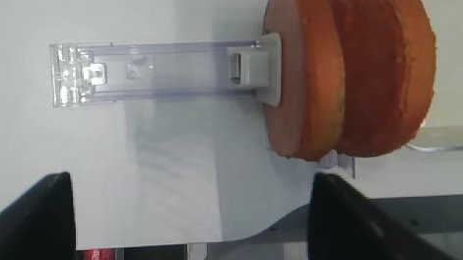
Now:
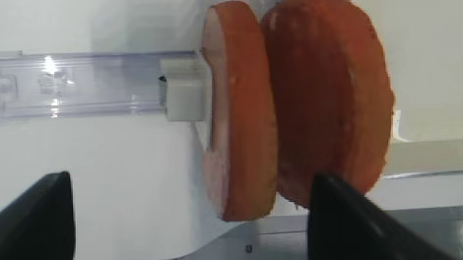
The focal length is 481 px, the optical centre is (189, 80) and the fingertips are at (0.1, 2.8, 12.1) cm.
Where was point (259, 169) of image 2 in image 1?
[330, 91]
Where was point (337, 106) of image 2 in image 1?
[388, 47]
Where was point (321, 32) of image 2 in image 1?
out of view
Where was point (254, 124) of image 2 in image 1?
[326, 53]
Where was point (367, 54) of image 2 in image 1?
[409, 1]
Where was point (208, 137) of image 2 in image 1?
[279, 93]
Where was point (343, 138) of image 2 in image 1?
[396, 70]
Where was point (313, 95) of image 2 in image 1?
[366, 47]
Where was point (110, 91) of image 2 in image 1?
[184, 76]
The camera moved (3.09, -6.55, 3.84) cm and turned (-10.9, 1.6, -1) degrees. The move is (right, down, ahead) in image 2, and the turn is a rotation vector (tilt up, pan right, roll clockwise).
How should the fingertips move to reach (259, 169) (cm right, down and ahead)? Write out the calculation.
In image 1: (330, 91)
Lens distortion: small
Corrected for the turn = (330, 91) rotated by (10.9, -1.6, 1) degrees = (318, 1)
Shift in y = 1 − 169 = -168 px
Pixels from centre = 1 − 80 = -79 px
Depth = (focal length × move down − pixels from centre × move ahead) ÷ shift = (481 × (-6.55) − (-79) × 3.84) ÷ (-168) = (-3150.55 − (-303.36)) ÷ (-168) = -2847.19 ÷ (-168) = 16.9 cm
Right of the camera = (x − centre x) × depth ÷ focal length = (259 − 189) × 16.9 ÷ 481 = 2.5 cm
Down from the camera = (y − centre y) × depth ÷ focal length = (169 − 80) × 16.9 ÷ 481 = 3.1 cm
Offset = (right, down, depth) − fingertips = (2.5, 3.1, 16.9) − (0.1, 2.8, 12.1) = (2.4, 0.3, 4.8) cm
Between the fingers? no
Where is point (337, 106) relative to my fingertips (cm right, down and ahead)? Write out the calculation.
In image 1: (388, 47)
Lens distortion: small
Corrected for the turn = (388, 47) rotated by (10.9, -1.6, 1) degrees = (380, -43)
Shift in y = -43 − 106 = -149 px
Pixels from centre = -43 − 80 = -123 px
Depth = (focal length × move down − pixels from centre × move ahead) ÷ shift = (481 × (-6.55) − (-123) × 3.84) ÷ (-149) = (-3150.55 − (-472.32)) ÷ (-149) = -2678.23 ÷ (-149) = 18.0 cm
Right of the camera = (x − centre x) × depth ÷ focal length = (337 − 189) × 18.0 ÷ 481 = 5.5 cm
Down from the camera = (y − centre y) × depth ÷ focal length = (106 − 80) × 18.0 ÷ 481 = 1.0 cm
Offset = (right, down, depth) − fingertips = (5.5, 1.0, 18.0) − (0.1, 2.8, 12.1) = (5.4, -1.8, 5.9) cm
Between the fingers? no
